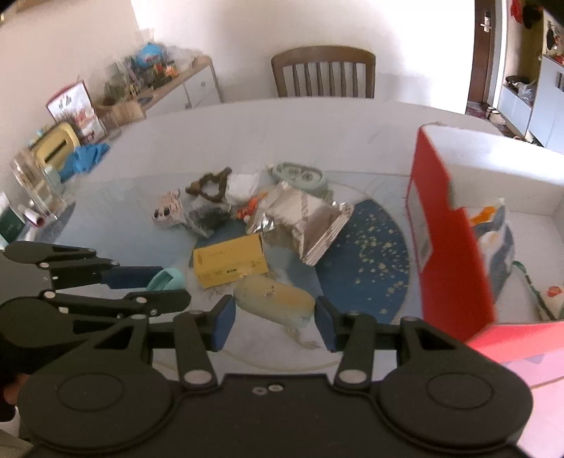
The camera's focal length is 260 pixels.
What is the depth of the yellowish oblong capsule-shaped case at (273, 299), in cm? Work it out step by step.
True span ≈ 2.3 cm
Endpoints: (267, 319), (280, 282)
Apparent span = √((280 − 267)² + (319 − 282)²) = 39 px
Distance from the camera = focal length × true span ÷ apparent span = 260 × 2.3 ÷ 39 = 15.3 cm
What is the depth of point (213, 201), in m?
0.35
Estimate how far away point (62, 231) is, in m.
0.41
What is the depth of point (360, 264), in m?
0.26
